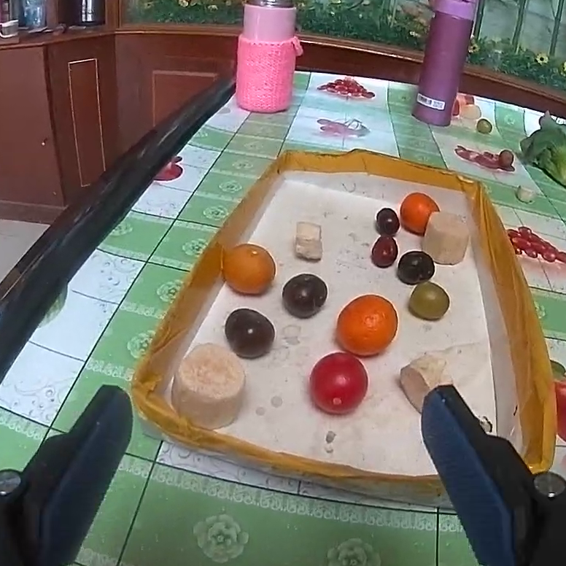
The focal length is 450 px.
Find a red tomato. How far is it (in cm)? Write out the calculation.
Location: (340, 375)
Endpoints: (338, 352), (338, 413)
Size in the image = 413 - 352 = 61 px
Actual size ≈ 3.1 cm
Depth = focal length * actual size / size in the image = 450 * 3.1 / 61 = 22.9 cm
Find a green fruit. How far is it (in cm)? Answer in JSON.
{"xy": [429, 303], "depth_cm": 27.5}
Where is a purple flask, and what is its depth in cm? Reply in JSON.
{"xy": [454, 3], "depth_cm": 51.0}
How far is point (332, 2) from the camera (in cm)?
126.6
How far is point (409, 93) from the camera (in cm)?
69.0
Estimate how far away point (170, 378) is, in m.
0.211
